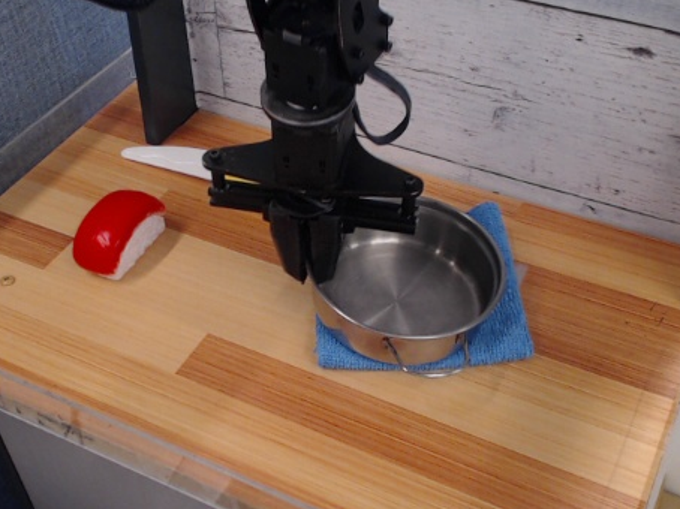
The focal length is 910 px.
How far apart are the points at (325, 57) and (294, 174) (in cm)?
6.7
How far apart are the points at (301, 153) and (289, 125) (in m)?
0.024
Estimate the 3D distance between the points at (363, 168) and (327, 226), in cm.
3.2
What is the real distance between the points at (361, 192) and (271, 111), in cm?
5.9
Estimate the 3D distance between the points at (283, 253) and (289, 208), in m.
0.027
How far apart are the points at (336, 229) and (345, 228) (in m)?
0.004
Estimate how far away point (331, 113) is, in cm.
37.5
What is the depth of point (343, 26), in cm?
33.9
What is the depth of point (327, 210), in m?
0.423
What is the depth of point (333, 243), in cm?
43.2
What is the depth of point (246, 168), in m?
0.421
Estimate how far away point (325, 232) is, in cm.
42.8
